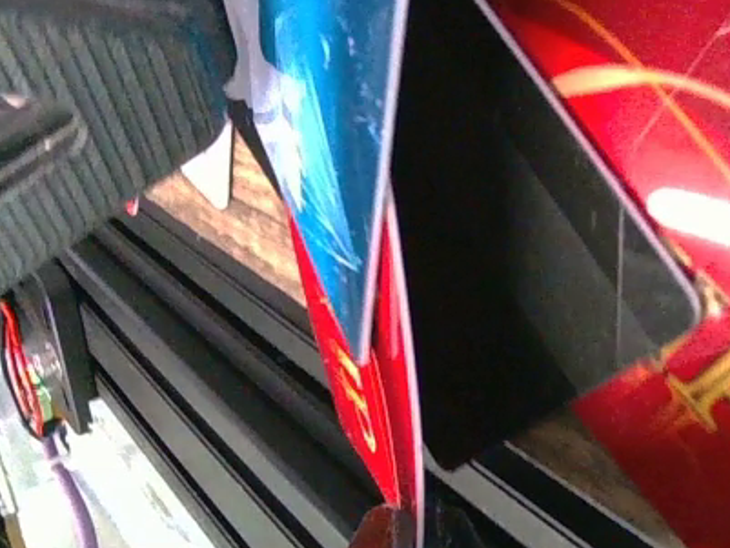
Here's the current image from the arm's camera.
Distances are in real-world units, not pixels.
Question: Give me the direct distance from the point at (x=8, y=537) to the point at (x=588, y=93). Tell me briefly.
Answer: About 52.3 in apart.

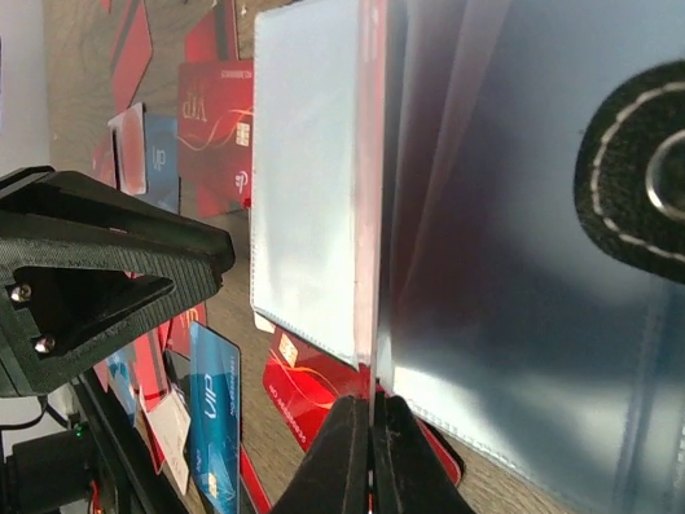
Question: Give me the direct distance from the point at (x=404, y=3) to the point at (x=562, y=119). Tell me briefly.
Answer: About 1.9 in apart.

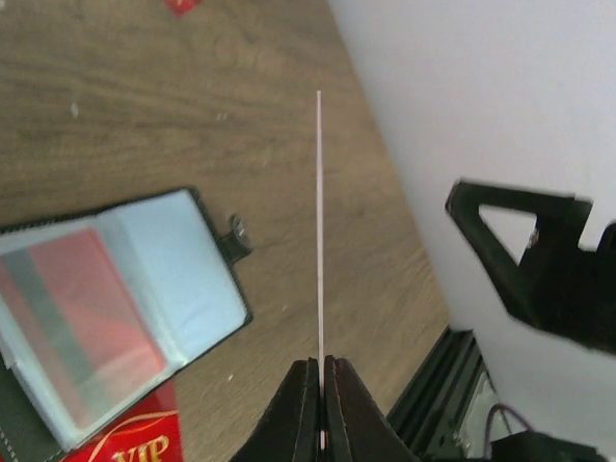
Question: Give me the direct distance from the point at (x=460, y=66) to the point at (x=299, y=205). Tell me briefly.
Answer: About 15.0 in apart.

